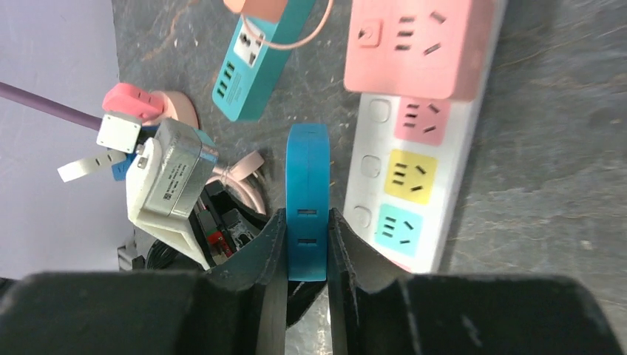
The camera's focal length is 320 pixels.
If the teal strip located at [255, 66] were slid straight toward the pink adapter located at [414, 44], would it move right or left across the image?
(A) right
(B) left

A

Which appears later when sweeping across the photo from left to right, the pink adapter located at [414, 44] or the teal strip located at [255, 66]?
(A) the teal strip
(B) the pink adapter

B

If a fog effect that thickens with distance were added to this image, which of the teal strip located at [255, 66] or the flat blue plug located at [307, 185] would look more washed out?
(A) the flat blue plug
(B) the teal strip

B

